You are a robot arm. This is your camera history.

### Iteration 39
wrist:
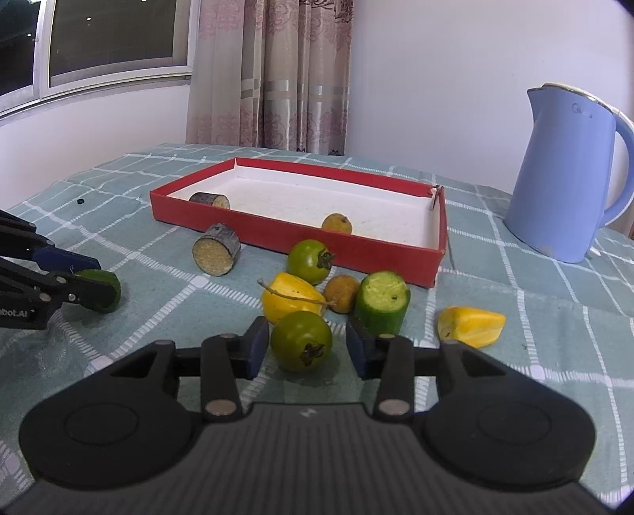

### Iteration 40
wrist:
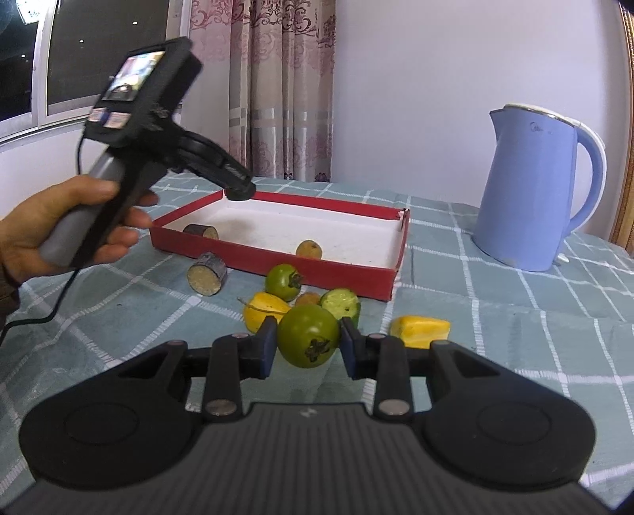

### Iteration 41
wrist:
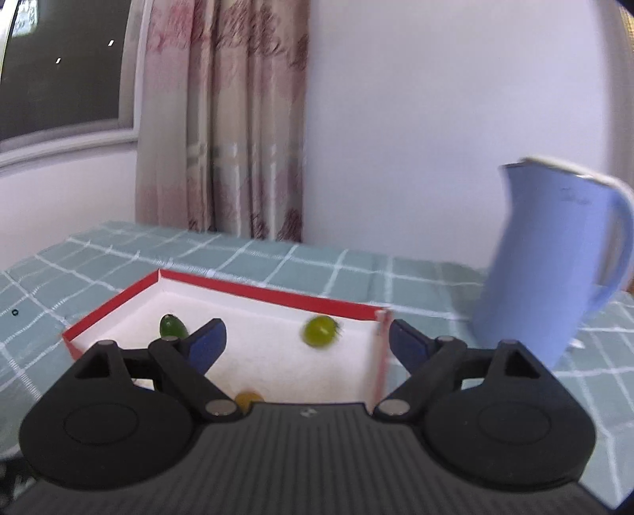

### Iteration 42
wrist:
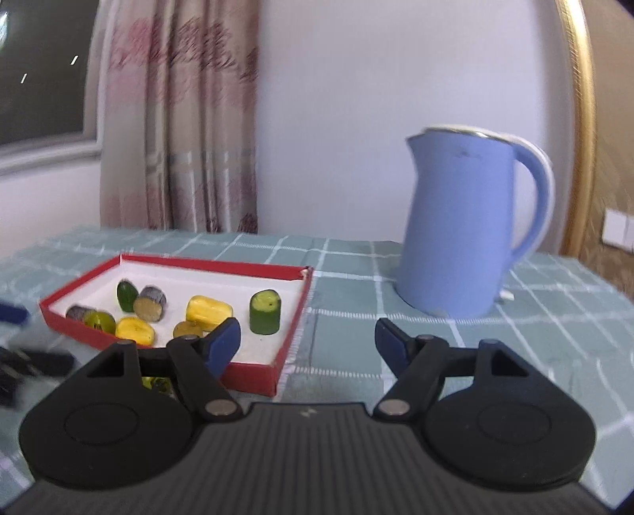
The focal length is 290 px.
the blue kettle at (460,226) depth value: 30.6 cm
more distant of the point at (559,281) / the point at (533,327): the point at (559,281)
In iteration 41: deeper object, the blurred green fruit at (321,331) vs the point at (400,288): the point at (400,288)
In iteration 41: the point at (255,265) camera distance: 49.0 cm
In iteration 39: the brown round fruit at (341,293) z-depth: 19.5 cm
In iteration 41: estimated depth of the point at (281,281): 44.2 cm
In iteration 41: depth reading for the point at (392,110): 100.2 cm
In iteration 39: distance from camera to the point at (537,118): 28.5 cm
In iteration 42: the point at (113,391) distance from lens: 5.4 cm
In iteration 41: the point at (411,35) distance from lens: 84.1 cm
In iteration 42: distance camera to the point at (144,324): 26.2 cm
